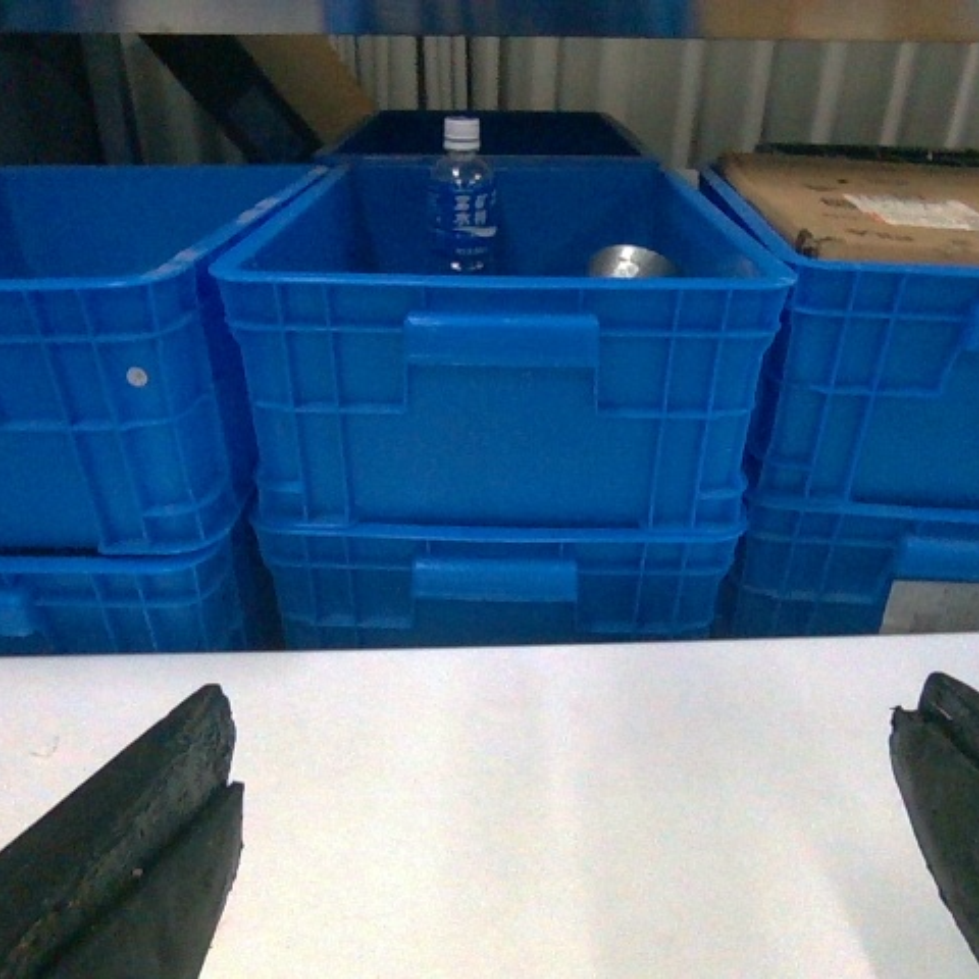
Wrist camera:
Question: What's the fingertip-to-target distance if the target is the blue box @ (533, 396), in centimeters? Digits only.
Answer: 37.8

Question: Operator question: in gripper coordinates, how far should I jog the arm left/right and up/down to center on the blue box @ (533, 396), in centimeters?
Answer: 0.9 right, then 10.9 down

